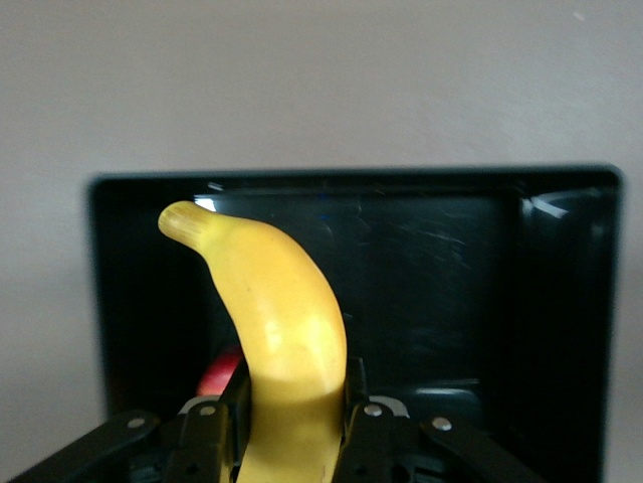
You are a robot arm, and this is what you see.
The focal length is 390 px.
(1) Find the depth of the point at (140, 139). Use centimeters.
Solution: About 32.5 cm
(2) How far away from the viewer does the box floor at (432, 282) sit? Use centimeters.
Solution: About 33.1 cm
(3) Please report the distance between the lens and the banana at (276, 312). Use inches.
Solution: About 5.2 in
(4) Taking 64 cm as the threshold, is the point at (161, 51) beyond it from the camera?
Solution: No
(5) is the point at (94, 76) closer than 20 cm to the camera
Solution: No
